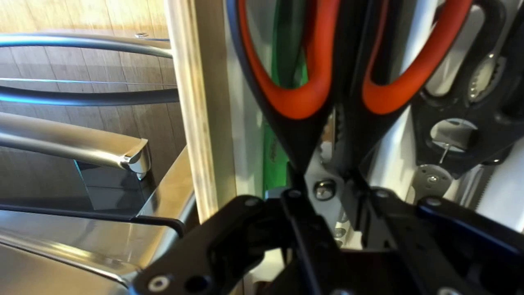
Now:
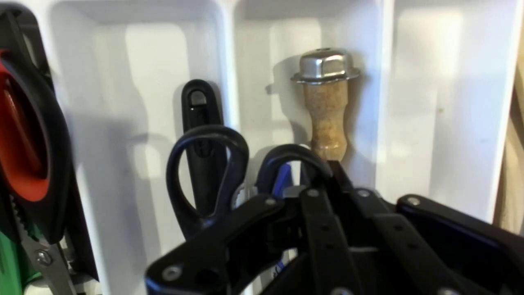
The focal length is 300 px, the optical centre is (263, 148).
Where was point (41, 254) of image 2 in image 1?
[326, 179]
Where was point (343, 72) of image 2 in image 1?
out of view
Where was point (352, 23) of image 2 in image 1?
out of view
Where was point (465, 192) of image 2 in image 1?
out of view
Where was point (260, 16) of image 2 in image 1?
out of view
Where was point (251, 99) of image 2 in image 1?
out of view
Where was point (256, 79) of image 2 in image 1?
out of view
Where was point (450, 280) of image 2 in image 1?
on the gripper
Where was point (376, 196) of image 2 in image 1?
on the gripper
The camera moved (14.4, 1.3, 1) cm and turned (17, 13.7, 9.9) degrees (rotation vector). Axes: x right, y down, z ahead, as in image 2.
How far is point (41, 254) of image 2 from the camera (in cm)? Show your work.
Match in image 1: (326, 179)
Lens distortion: small
Without the rotation = (326, 179) rotated by (-17, -13.7, -9.9) degrees = (268, 267)
Parallax in x = 268 − 41 = 227 px
Pixels from centre = 268 − 263 = 5 px
Depth = (focal length × move right − pixels from centre × move ahead) ÷ parallax = (300 × 14.4 − 5 × 1) ÷ 227 = (4320 − 5) ÷ 227 = 4315 ÷ 227 = 19.0 cm
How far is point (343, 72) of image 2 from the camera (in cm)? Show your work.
Match in image 1: out of view, so can't triangulate
Depth ≈ 19.1 cm
